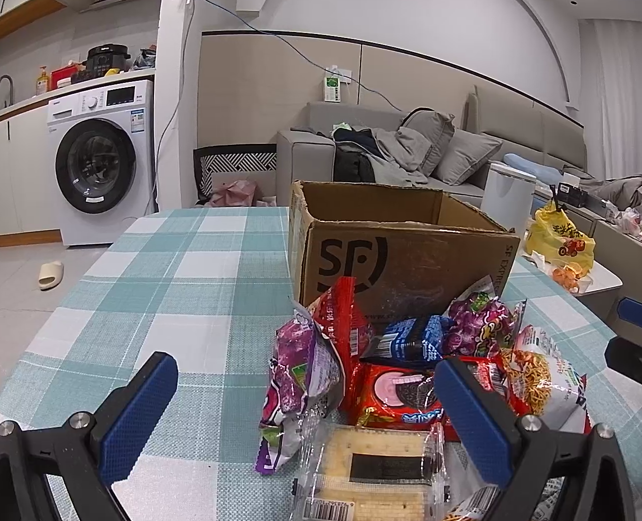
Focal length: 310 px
[INFO] the purple bag seen at x=299, y=383 observed depth (centimetres): 15.6
[INFO] point-to-point distance the washing machine seen at x=101, y=163–the red cookie pack seen at x=399, y=398 (centimetres): 164.6
[INFO] the washing machine seen at x=101, y=163 camera range (centimetres): 120.9
[INFO] the open cardboard box seen at x=394, y=253 depth estimate (centimetres): 24.0
